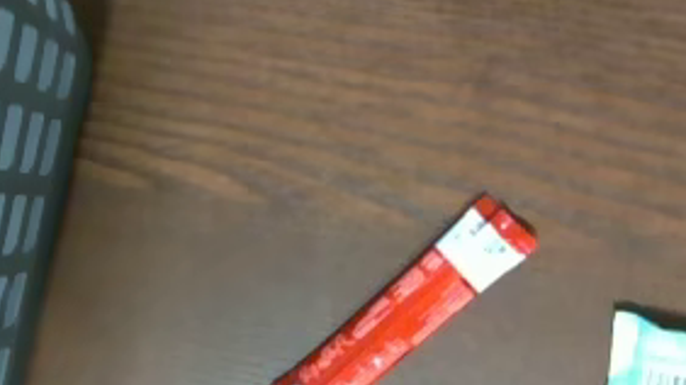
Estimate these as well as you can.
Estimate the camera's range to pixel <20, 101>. 311 millimetres
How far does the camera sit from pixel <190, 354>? 394 millimetres
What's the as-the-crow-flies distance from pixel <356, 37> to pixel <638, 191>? 149 millimetres
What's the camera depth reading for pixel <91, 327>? 401 millimetres
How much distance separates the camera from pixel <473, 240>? 374 millimetres
